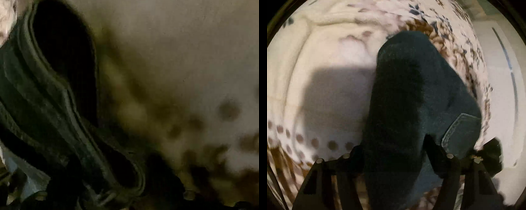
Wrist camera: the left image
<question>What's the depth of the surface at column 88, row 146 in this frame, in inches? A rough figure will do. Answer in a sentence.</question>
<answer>The camera sees the surface at column 88, row 146 at a depth of 3 inches.</answer>
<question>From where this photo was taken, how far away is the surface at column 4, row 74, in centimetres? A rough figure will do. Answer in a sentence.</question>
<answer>The surface at column 4, row 74 is at a depth of 9 centimetres.</answer>
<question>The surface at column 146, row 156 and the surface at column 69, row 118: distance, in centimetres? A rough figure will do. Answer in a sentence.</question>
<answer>A straight line from the surface at column 146, row 156 to the surface at column 69, row 118 would be 5 centimetres long.</answer>
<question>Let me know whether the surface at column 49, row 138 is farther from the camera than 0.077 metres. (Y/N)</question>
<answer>Y.</answer>
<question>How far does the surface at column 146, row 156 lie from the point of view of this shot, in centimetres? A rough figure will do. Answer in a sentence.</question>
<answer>Looking through the camera, the surface at column 146, row 156 is about 11 centimetres away.</answer>
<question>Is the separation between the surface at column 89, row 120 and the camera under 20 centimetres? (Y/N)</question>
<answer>Y.</answer>
